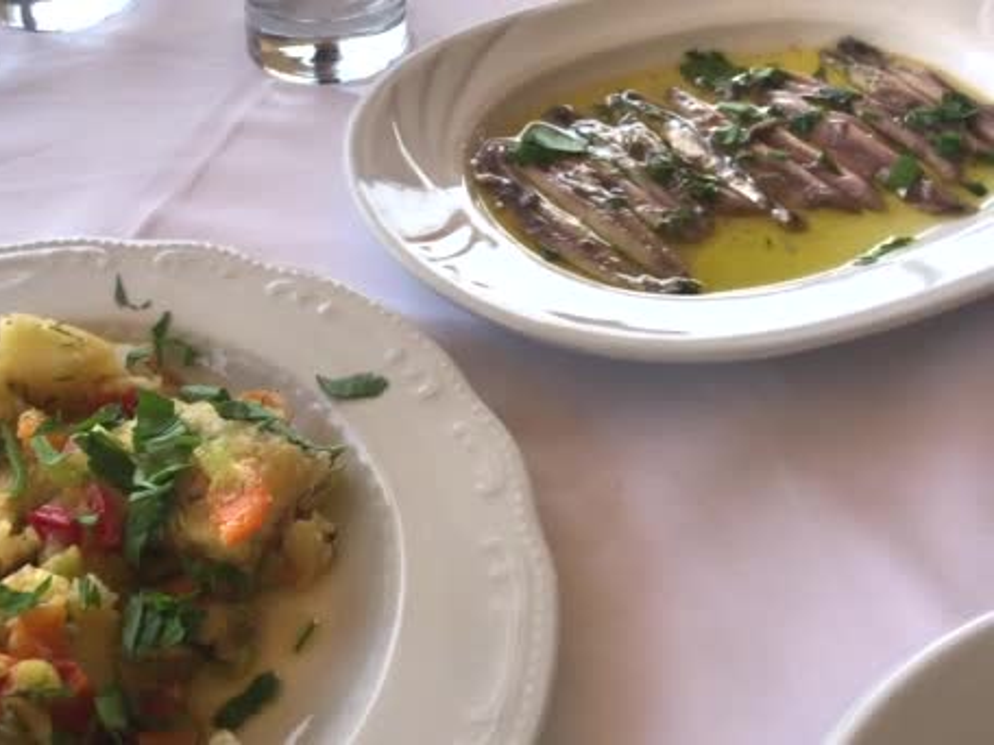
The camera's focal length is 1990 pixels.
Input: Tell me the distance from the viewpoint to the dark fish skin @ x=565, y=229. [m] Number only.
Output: 0.587
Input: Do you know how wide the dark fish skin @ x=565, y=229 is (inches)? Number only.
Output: 0.5
